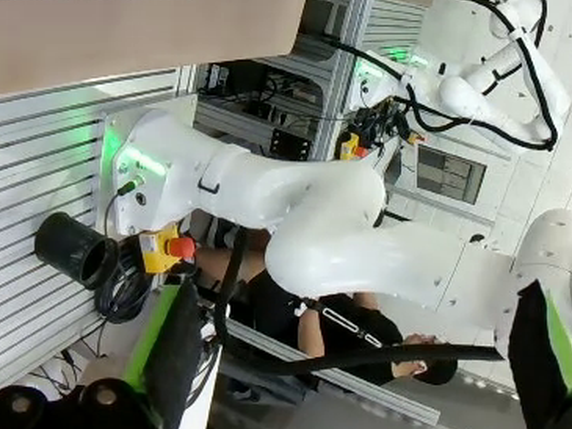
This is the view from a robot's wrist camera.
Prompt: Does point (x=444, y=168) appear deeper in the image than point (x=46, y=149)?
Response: yep

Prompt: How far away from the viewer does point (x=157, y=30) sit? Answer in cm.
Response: 61.6 cm

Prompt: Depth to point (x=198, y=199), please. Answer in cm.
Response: 85.7 cm

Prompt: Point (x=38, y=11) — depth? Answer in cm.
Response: 44.9 cm

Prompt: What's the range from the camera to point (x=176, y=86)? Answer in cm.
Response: 94.8 cm

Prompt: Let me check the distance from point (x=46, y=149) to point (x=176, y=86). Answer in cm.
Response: 29.3 cm

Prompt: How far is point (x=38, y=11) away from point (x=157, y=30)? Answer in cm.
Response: 18.5 cm

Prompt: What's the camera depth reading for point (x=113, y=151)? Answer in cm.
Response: 85.2 cm

